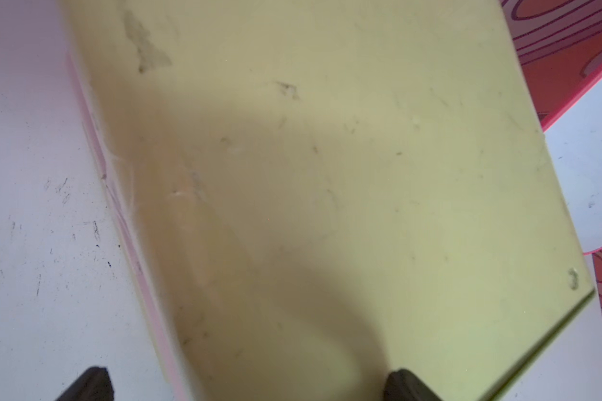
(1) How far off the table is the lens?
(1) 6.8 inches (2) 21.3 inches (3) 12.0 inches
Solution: (3) 12.0 inches
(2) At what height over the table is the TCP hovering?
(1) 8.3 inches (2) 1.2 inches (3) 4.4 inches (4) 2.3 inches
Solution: (1) 8.3 inches
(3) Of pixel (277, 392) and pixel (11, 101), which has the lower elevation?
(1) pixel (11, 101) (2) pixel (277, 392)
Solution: (1) pixel (11, 101)
